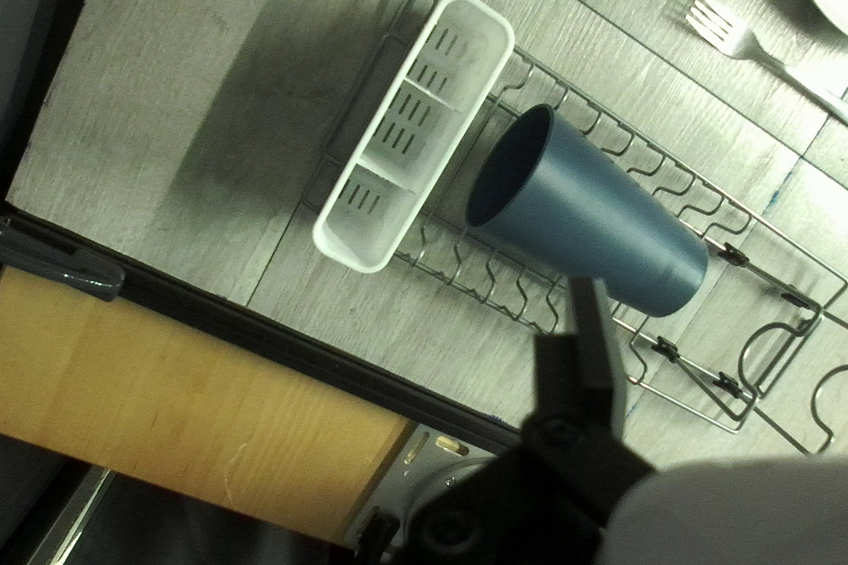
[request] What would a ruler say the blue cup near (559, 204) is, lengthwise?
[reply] 15.9 centimeters
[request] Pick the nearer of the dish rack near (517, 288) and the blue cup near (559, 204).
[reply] the blue cup
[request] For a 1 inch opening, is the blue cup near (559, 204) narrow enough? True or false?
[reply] false
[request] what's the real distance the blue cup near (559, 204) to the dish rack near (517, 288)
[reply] 12.6 centimeters
